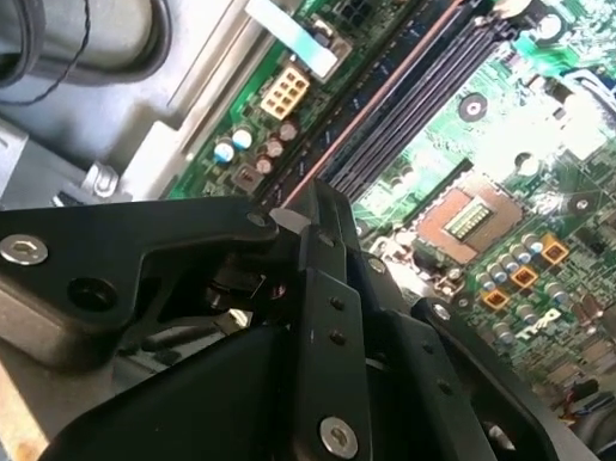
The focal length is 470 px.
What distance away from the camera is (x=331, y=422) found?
6.5 centimetres

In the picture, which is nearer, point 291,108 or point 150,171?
point 291,108

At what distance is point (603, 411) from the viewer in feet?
0.731

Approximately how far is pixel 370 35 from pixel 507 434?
0.141m

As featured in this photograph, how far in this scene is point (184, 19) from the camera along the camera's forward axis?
189 millimetres

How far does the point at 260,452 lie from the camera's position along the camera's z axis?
0.212 feet

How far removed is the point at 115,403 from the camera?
0.062 m

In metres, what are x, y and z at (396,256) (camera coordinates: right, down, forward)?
(0.043, 0.012, 0.230)

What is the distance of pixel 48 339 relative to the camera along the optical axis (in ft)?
0.208

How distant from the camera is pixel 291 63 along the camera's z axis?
7.10 inches

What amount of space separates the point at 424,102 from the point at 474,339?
0.356ft

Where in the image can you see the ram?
(379,98)

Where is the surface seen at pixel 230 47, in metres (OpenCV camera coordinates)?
(-0.032, -0.076, 0.193)

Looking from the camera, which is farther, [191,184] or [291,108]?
[191,184]

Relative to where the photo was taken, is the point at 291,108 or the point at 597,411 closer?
the point at 291,108

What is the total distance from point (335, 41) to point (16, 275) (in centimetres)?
14.1

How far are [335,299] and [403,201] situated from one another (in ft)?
0.439

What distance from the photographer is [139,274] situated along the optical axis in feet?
0.251
